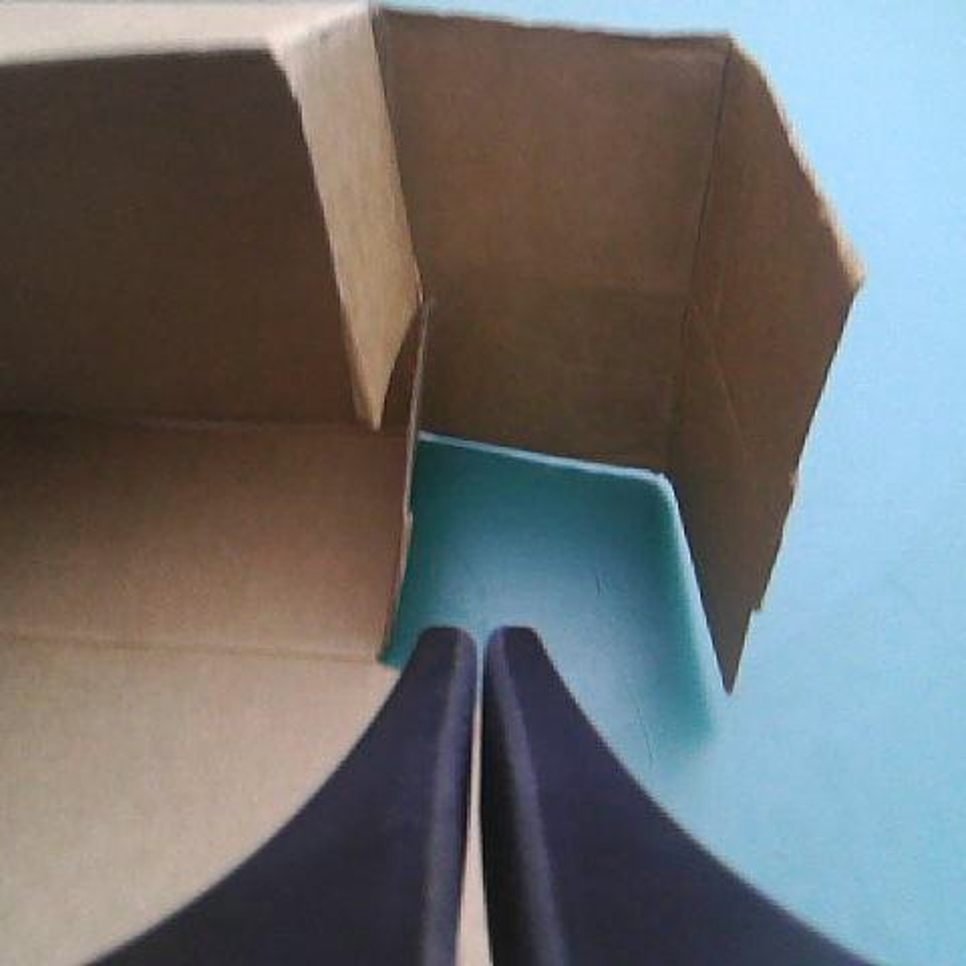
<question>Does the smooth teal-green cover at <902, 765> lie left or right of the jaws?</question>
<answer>right</answer>
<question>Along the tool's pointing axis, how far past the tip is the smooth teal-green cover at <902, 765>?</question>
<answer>approximately 177 millimeters</answer>
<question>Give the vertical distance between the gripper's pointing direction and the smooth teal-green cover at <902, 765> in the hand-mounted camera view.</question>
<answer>152 millimeters down</answer>
